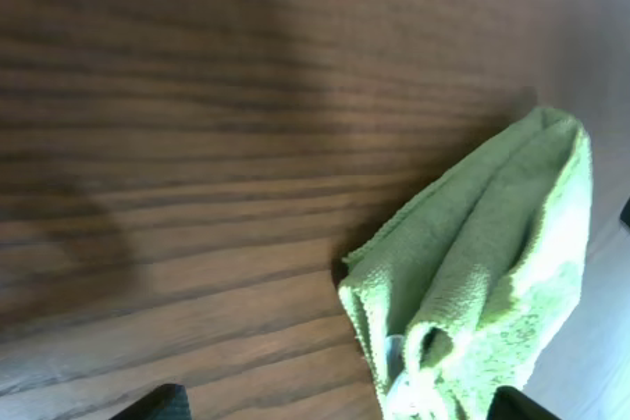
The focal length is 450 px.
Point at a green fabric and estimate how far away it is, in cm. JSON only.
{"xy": [462, 281], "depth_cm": 15.5}
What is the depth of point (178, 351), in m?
0.128
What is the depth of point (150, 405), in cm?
8.1
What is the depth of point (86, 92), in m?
0.100
